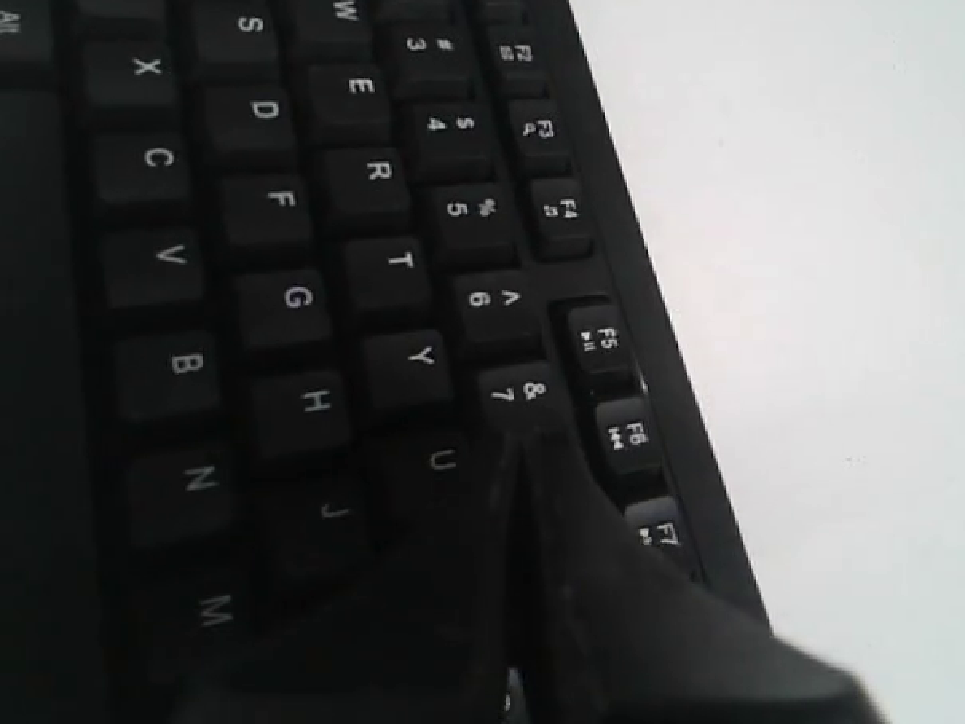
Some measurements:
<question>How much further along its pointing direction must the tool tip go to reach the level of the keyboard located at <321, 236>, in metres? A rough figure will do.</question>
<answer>0.04 m</answer>
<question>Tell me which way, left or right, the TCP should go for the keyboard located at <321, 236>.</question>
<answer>Left</answer>
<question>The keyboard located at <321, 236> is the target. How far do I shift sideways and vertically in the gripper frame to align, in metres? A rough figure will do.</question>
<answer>0.04 m left / 0.04 m up</answer>
